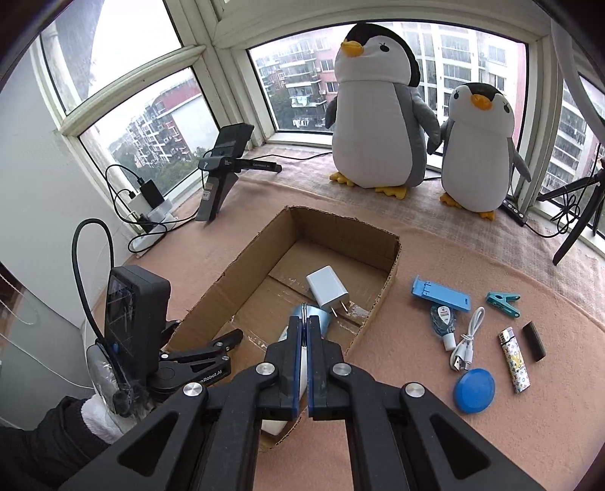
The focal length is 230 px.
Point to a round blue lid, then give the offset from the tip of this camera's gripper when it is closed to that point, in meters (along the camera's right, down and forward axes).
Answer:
(475, 391), offset (0.172, 0.095, 0.030)

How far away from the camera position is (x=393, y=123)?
290mm

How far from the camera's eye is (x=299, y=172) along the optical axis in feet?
1.616

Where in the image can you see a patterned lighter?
[514, 359]

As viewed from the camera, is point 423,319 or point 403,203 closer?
point 423,319

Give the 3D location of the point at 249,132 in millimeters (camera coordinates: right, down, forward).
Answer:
(-110, -263, 419)

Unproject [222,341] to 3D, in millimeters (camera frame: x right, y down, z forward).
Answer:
(-89, 89, 237)

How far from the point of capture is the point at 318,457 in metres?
0.173

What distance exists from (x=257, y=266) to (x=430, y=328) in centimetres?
23.0

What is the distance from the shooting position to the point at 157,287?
14.8 centimetres

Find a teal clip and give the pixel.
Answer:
[503, 302]

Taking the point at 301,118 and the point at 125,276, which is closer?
the point at 125,276

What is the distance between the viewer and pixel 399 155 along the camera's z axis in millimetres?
323

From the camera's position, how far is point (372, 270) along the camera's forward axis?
0.291 metres

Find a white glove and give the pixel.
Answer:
(100, 416)

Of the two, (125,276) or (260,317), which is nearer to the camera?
(125,276)

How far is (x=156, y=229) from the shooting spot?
45.9 centimetres

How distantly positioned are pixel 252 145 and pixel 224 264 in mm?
449

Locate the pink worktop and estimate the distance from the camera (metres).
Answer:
(419, 352), 0.217 metres

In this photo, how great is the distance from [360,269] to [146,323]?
248mm

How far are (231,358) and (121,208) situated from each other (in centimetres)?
44.0

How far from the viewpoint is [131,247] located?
1.433 feet

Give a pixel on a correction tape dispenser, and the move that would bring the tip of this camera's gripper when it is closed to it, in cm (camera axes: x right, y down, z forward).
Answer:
[442,321], offset (15.0, 2.9, 8.5)
